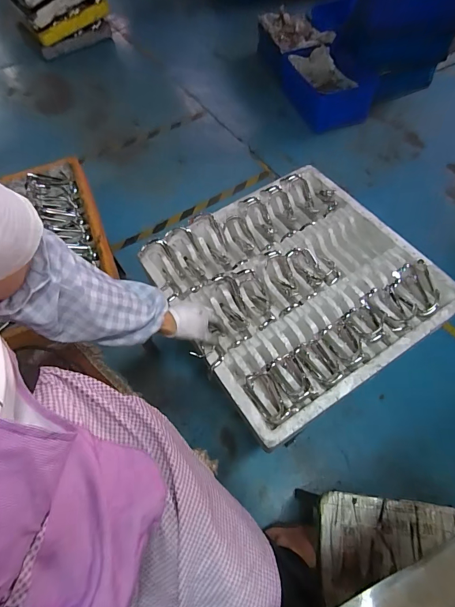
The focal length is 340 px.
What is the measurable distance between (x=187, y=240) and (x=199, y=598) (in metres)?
0.712

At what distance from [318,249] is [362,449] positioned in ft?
2.320

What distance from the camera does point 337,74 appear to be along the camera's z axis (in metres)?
2.305

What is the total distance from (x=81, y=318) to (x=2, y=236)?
0.217 metres

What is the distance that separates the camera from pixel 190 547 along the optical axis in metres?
0.396

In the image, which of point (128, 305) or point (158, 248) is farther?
point (158, 248)

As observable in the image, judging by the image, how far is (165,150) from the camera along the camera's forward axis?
7.131 ft

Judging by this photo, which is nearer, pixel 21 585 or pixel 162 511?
pixel 21 585

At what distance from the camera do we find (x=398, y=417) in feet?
3.845

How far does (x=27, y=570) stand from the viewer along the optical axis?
0.926 ft

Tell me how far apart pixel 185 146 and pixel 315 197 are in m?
1.456

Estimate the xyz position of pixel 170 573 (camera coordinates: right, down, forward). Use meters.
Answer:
(-0.067, 0.319, 0.393)

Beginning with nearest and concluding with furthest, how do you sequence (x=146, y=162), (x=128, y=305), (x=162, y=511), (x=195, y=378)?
(x=162, y=511) → (x=128, y=305) → (x=195, y=378) → (x=146, y=162)

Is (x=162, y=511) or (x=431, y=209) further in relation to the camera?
(x=431, y=209)

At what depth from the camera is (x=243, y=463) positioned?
1106 mm

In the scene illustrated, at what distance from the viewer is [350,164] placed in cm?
207.9

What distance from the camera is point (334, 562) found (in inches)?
25.45

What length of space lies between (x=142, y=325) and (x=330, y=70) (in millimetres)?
2480

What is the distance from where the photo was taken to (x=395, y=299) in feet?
2.586

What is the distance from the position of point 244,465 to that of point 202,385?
12.01 inches

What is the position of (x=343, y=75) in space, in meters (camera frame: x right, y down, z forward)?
(0.755, -1.476, 2.284)

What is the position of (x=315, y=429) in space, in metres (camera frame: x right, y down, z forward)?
(0.303, 0.433, 1.157)

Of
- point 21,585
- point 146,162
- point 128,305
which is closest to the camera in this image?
point 21,585
